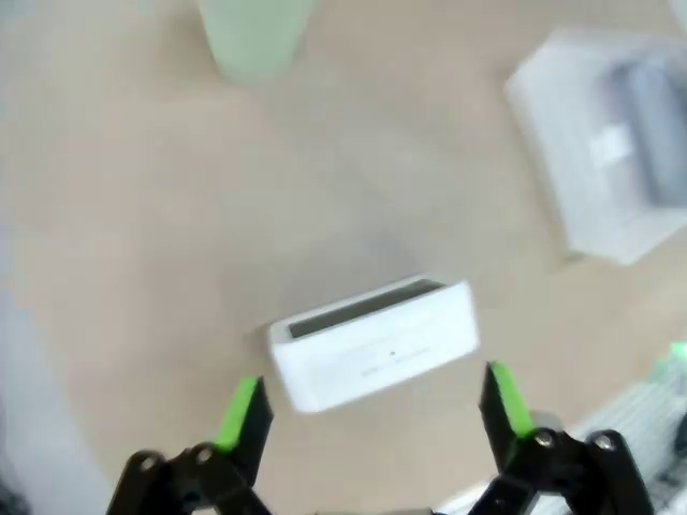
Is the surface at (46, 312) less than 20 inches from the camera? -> yes
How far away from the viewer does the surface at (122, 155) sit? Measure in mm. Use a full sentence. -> The z-distance from the camera to the surface at (122, 155) is 262 millimeters.
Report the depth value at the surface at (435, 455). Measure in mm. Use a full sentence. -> The camera is separated from the surface at (435, 455) by 326 millimeters.
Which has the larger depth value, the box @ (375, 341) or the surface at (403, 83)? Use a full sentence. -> Looking at the box @ (375, 341) and the surface at (403, 83), the one further back is the surface at (403, 83).
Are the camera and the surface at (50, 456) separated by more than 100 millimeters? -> yes
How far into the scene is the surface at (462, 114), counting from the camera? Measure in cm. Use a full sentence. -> Relative to the camera, the surface at (462, 114) sits at a depth of 32.3 centimeters.
